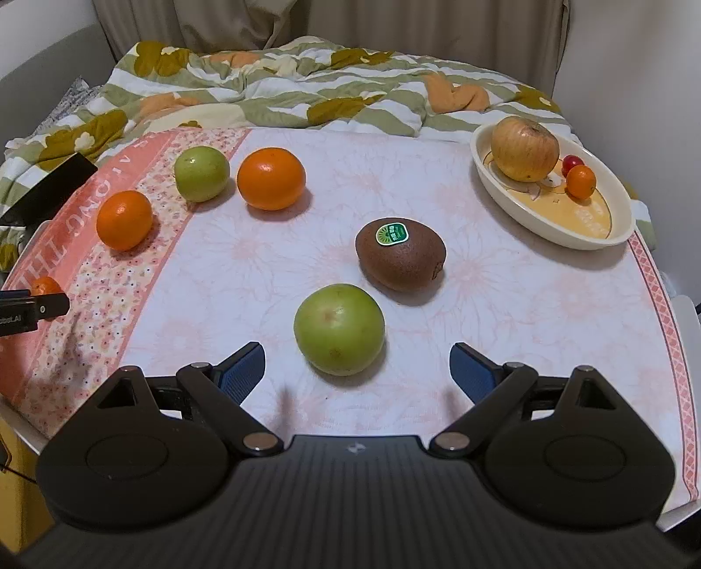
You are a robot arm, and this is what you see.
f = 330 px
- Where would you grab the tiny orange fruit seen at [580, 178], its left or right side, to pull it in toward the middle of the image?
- left
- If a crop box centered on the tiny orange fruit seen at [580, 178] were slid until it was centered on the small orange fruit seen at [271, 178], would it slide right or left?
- left
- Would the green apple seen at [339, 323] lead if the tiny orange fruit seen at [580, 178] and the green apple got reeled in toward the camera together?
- yes
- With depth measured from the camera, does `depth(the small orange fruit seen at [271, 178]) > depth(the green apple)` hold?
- yes
